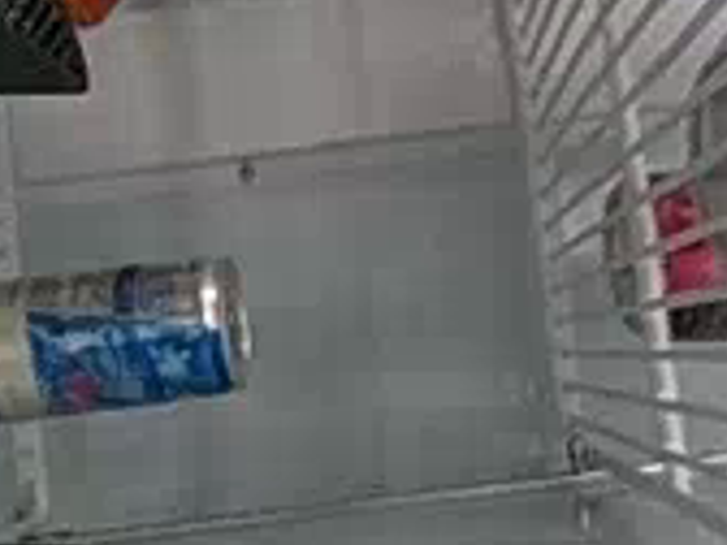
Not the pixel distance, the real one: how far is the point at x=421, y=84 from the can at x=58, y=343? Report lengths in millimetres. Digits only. 251
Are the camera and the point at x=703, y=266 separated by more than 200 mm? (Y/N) Y
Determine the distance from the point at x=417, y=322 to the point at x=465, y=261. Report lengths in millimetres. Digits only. 41
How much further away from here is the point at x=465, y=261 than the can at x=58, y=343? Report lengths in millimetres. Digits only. 167
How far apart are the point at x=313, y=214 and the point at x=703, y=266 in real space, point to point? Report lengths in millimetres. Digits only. 237
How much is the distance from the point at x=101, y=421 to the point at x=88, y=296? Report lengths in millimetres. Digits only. 179
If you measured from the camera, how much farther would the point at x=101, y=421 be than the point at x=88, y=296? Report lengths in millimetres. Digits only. 160
